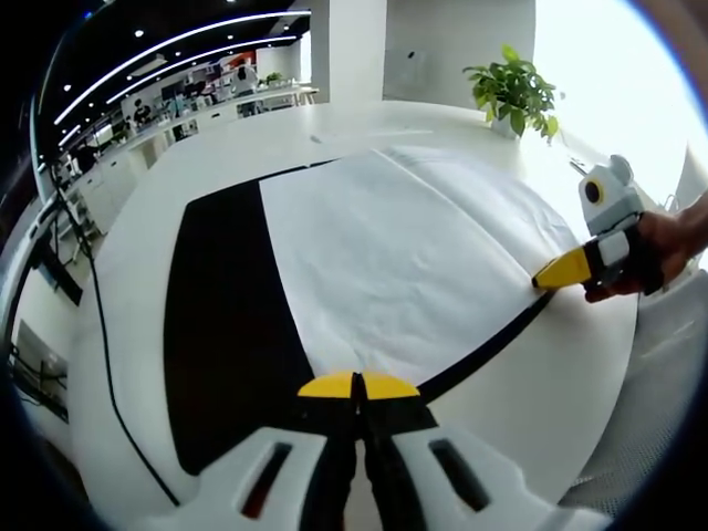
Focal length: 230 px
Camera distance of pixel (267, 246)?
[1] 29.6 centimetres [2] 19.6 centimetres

2

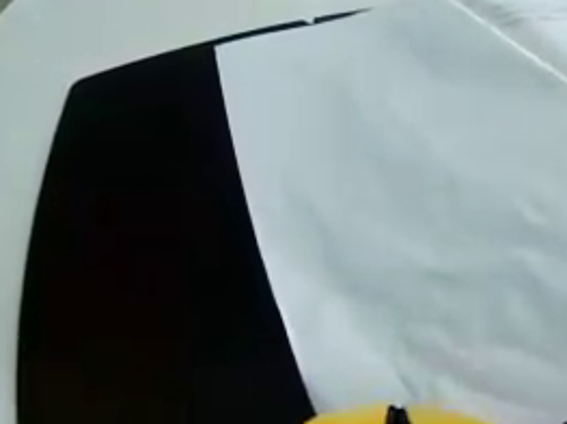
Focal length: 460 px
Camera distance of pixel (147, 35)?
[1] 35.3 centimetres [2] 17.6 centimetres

1

